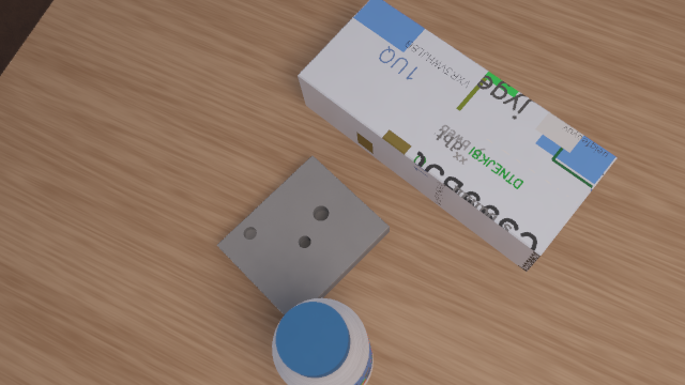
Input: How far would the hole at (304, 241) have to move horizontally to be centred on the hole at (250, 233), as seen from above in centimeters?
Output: 3.2
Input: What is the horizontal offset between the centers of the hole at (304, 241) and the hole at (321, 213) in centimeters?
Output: 1.9
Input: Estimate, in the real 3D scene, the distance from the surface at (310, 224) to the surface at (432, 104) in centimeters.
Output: 9.7
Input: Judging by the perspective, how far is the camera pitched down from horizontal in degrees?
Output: 70
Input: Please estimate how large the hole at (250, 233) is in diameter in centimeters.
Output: 0.8
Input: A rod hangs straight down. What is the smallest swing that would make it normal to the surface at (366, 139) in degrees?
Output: 90
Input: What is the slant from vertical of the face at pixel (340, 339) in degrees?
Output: 90
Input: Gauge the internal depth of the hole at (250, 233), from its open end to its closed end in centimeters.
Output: 0.5
